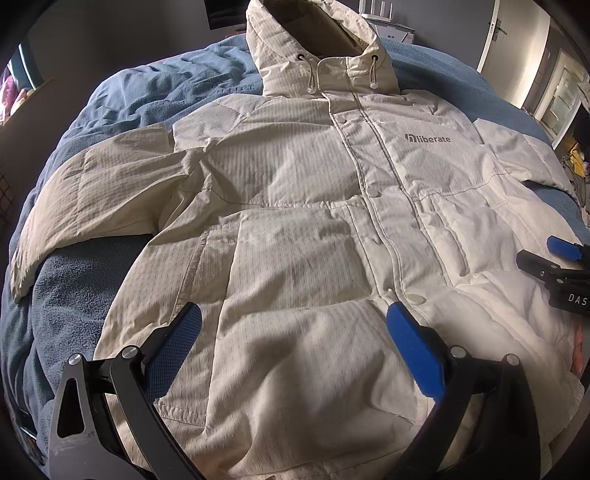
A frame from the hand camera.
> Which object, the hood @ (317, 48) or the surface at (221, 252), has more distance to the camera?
The hood @ (317, 48).
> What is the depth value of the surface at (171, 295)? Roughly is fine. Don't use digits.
Fourteen centimetres.
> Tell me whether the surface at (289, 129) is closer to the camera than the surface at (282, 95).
Yes.
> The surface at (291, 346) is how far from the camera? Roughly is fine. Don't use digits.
Thirteen centimetres.
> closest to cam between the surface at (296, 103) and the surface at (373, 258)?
The surface at (373, 258).
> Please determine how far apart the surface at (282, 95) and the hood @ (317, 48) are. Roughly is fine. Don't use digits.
Fourteen centimetres.
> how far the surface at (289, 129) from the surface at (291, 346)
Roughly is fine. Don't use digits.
Twenty-seven centimetres.
